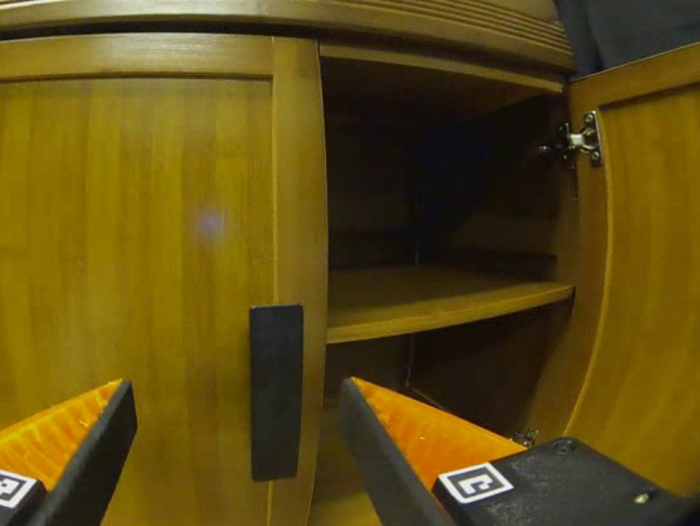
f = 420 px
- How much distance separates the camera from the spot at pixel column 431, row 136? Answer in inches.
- approx. 23.7 in
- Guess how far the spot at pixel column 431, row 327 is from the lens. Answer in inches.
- approx. 12.5 in
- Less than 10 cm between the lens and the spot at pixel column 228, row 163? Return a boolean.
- false
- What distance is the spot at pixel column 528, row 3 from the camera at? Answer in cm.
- approx. 31.2 cm
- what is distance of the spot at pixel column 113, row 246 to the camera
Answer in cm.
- approx. 20.8 cm
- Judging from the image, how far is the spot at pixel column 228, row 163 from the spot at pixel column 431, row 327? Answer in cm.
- approx. 20.3 cm
